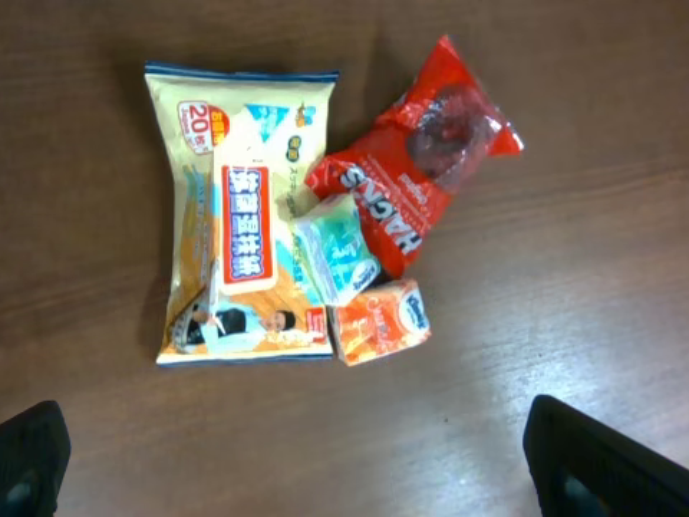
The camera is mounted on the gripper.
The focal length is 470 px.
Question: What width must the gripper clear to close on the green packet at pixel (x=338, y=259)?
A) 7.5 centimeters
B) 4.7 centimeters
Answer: B) 4.7 centimeters

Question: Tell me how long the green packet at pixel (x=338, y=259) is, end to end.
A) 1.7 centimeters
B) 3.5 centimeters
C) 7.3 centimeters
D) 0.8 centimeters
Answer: C) 7.3 centimeters

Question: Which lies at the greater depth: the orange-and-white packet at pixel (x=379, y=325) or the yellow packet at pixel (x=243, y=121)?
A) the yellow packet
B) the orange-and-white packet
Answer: B) the orange-and-white packet

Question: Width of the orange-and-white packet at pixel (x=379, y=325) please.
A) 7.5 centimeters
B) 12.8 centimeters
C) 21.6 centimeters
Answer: A) 7.5 centimeters

